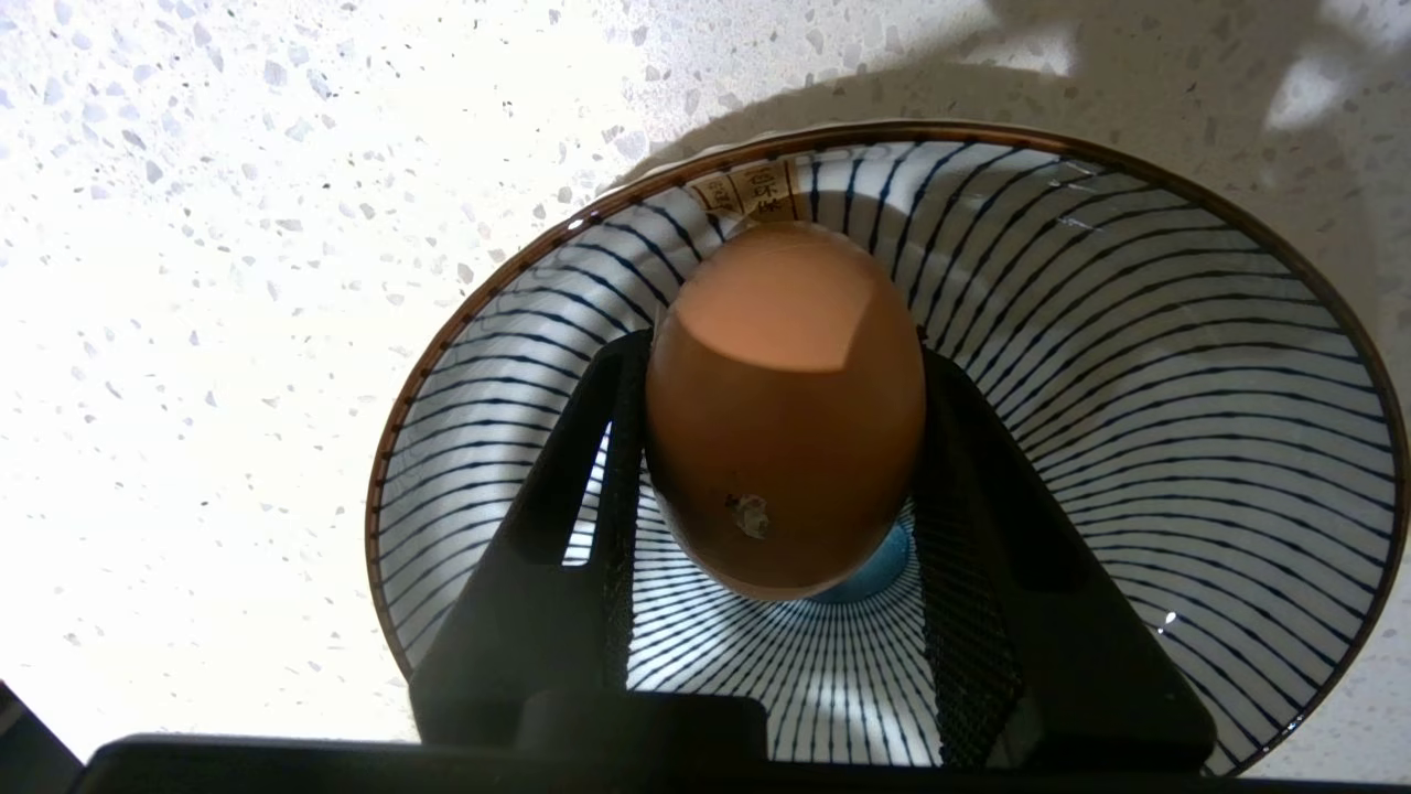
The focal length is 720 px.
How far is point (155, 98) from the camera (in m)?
0.12
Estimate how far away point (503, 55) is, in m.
0.12
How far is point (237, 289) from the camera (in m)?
0.14
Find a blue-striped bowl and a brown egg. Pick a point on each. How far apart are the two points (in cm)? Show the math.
Blue-striped bowl: pixel (1158, 387), depth ≈ 13.2 cm
Brown egg: pixel (786, 409), depth ≈ 9.3 cm
Offset in the image plane ≈ 7.4 cm
Depth offset = 13.2 - 9.3 = 3.9 cm
Straight-line distance = √(offset in the image plane² + depth offset²) = √(7.4² + 3.9²) = 8.4 cm
